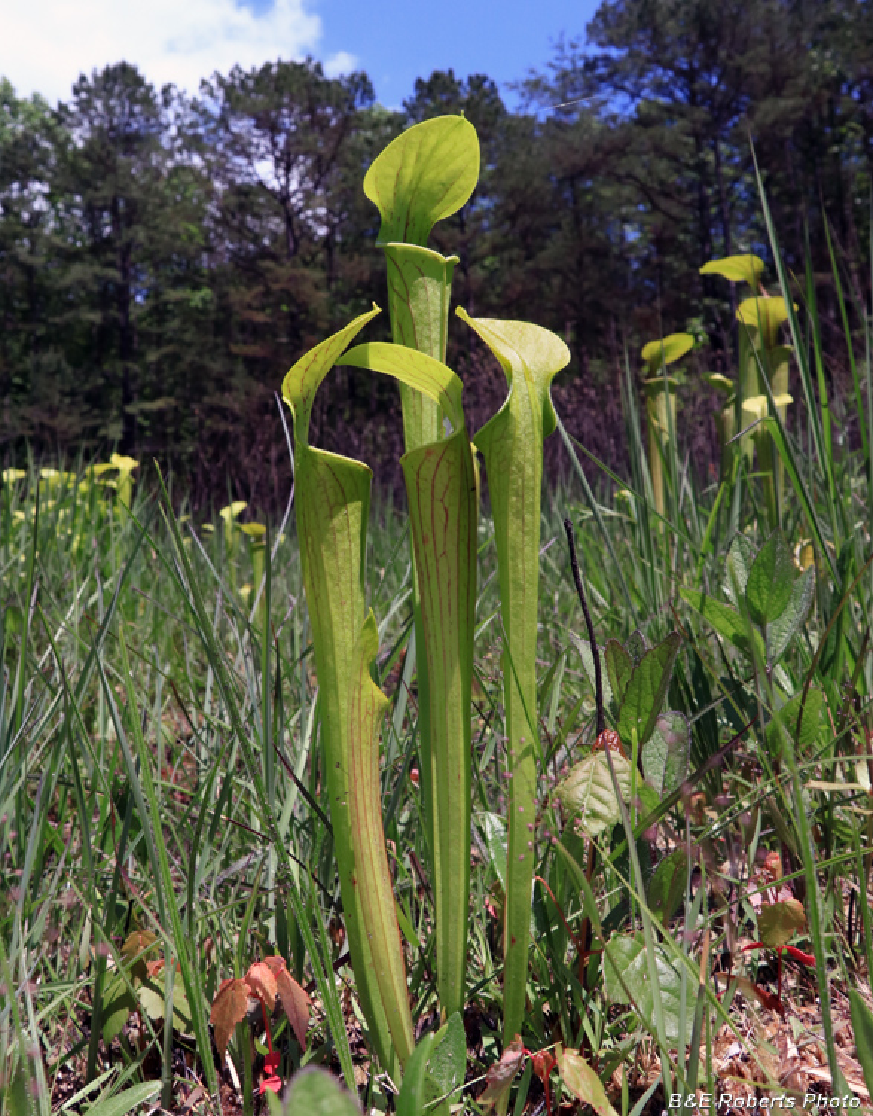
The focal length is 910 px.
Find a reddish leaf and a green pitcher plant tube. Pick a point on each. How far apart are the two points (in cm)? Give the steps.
Reddish leaf: at (290, 997), depth ≈ 60.2 cm
Green pitcher plant tube: at (424, 301), depth ≈ 58.1 cm
Difference in the image plane ≈ 46.4 cm
Depth difference = 60.2 - 58.1 = 2.1 cm
Total distance = √(difference in the image plane² + depth difference²) = √(46.4² + 2.1²) = 46.4 cm
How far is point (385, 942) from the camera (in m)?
0.560
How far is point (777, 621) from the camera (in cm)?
77.5
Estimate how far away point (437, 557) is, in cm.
55.4
